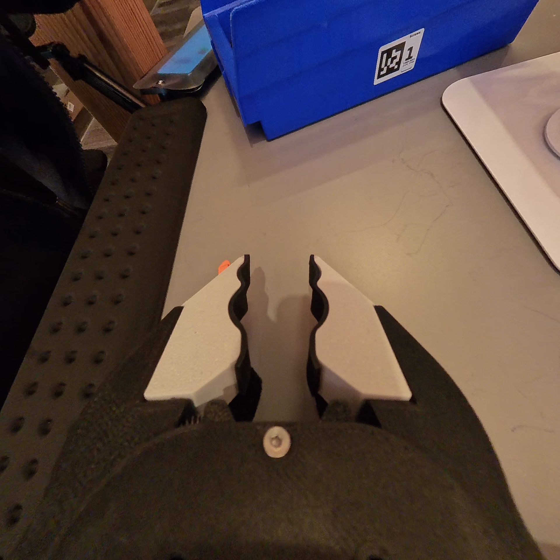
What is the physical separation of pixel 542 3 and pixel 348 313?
434mm

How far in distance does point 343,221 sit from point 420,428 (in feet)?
0.533

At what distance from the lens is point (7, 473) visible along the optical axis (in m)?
0.144

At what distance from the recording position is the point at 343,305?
9.3 centimetres

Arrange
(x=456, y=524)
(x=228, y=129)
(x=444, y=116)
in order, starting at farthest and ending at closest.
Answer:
(x=228, y=129) → (x=444, y=116) → (x=456, y=524)

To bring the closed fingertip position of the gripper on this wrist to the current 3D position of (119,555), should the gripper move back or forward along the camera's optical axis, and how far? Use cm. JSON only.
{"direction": "back", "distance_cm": 11.6}

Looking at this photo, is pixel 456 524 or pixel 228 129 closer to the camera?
pixel 456 524

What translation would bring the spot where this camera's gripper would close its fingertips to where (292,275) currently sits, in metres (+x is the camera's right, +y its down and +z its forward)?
(0.009, 0.011, 0.031)

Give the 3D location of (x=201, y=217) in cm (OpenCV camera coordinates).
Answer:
(-7.6, -6.1, 22.8)

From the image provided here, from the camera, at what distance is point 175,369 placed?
68 millimetres

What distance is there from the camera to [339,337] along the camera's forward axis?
7.9cm

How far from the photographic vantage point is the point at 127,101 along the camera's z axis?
0.375 metres

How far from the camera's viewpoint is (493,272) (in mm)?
155

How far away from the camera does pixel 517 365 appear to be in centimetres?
13.3

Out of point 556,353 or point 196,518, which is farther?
point 556,353

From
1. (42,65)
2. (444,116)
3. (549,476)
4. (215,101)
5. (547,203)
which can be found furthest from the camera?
(42,65)

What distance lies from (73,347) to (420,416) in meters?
0.218

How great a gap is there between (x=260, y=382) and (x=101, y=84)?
494 millimetres

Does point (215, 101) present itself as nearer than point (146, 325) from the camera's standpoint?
No

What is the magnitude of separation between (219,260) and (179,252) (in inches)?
1.66

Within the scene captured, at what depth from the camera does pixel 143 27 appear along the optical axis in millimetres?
487

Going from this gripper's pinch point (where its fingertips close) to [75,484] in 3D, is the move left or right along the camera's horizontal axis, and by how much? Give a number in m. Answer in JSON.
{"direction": "left", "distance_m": 0.041}

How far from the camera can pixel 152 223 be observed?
20.9 centimetres

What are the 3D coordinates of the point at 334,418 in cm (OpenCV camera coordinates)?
(1.3, 3.3, 5.7)

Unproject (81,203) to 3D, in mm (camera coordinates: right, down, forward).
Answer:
(-216, -84, 256)

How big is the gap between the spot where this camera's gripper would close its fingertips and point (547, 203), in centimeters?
18.9

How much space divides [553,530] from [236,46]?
1.074 feet
